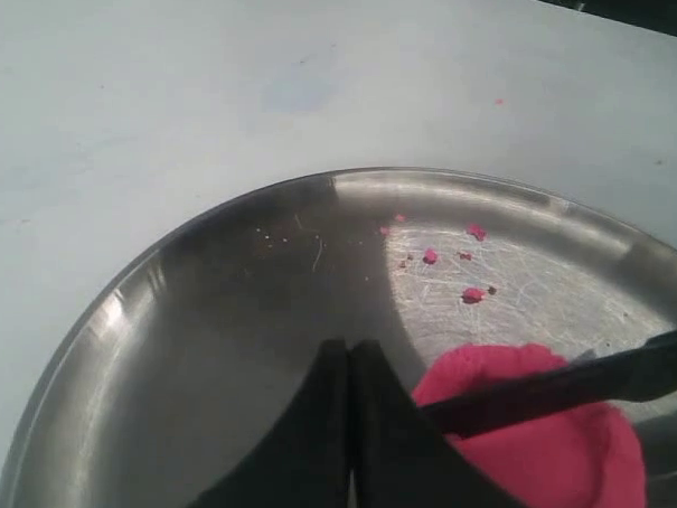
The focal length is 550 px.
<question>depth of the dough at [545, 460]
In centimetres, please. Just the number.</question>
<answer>14</answer>
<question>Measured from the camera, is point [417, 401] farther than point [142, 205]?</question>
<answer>no</answer>
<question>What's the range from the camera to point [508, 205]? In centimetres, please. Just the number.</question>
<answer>25</answer>
